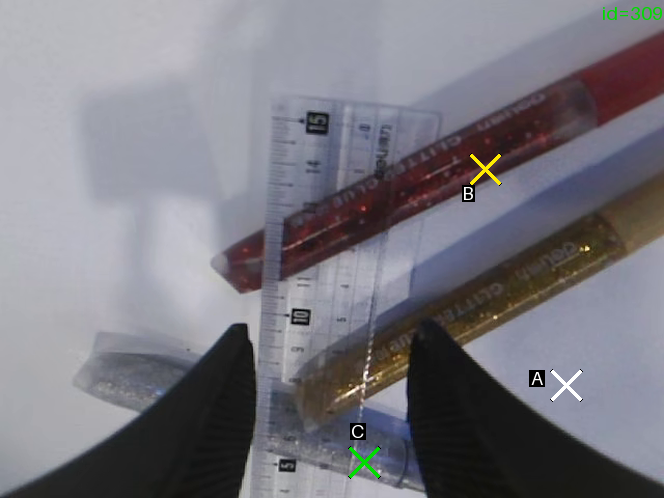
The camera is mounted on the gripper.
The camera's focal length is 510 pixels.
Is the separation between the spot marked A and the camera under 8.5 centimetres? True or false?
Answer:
false
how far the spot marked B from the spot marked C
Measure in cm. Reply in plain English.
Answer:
They're about 9.4 centimetres apart.
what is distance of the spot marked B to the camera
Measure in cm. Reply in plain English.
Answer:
Looks like 12.0 centimetres.
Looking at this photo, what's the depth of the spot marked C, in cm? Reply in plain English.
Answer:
Roughly 15.3 centimetres from the viewpoint.
